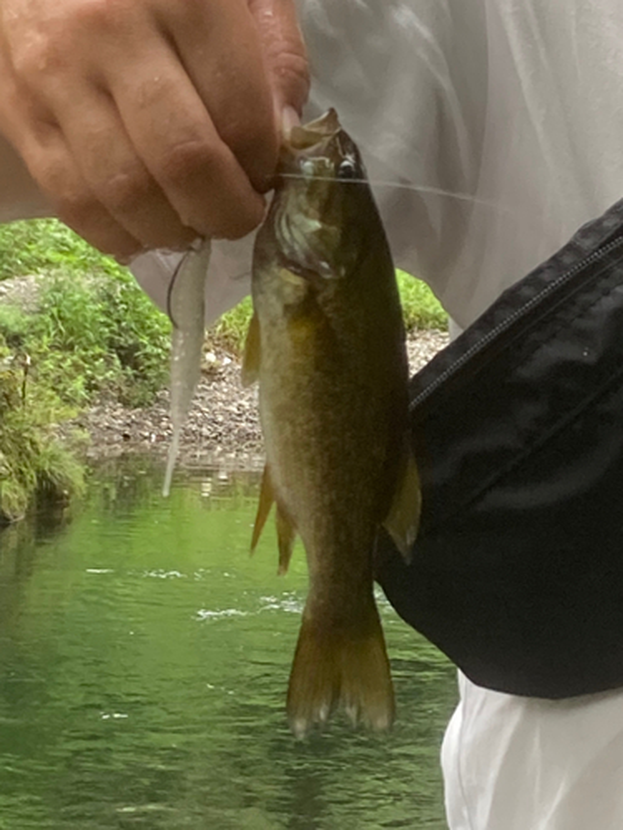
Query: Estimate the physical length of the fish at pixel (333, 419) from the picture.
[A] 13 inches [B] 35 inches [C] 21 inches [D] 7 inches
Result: [D]
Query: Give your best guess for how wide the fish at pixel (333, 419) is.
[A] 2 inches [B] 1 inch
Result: [A]
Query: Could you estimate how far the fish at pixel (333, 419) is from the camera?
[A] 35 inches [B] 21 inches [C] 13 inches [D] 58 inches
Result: [B]
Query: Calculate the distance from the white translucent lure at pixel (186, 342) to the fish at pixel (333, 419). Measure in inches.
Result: 2 inches.
